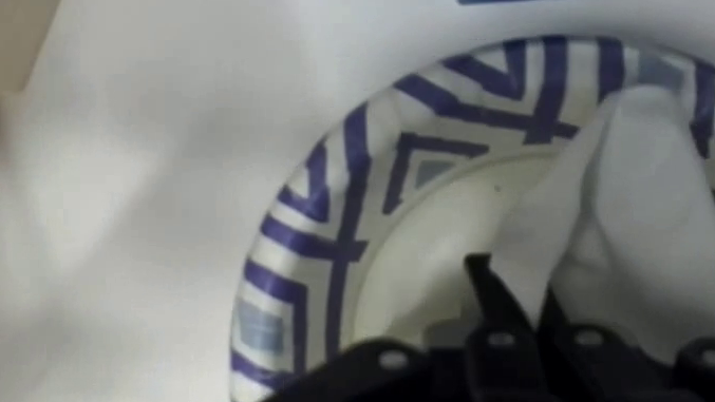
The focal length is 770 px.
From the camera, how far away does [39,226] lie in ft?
0.73

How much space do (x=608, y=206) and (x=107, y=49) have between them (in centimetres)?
13.9

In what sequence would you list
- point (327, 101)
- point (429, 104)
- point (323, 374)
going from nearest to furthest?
point (323, 374) < point (429, 104) < point (327, 101)

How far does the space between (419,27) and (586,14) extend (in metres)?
0.04

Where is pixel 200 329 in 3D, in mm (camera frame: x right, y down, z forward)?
(-45, 36, 218)

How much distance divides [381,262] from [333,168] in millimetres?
33

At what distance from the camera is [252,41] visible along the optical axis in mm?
210

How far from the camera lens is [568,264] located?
6.36 inches

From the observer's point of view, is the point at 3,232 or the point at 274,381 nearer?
the point at 274,381

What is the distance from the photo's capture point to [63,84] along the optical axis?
8.55 inches

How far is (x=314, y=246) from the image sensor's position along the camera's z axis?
0.19 m

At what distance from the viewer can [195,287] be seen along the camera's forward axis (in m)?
0.22

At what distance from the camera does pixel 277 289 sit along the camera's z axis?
18.6 centimetres

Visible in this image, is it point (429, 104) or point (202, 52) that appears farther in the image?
point (202, 52)

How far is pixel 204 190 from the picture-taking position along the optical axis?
0.21 metres

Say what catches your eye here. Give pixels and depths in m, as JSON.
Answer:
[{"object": "white tissue square", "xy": [657, 201], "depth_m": 0.162}]

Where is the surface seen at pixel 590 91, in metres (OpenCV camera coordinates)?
(0.053, -0.025, 0.176)

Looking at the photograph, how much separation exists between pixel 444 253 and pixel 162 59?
9.3cm
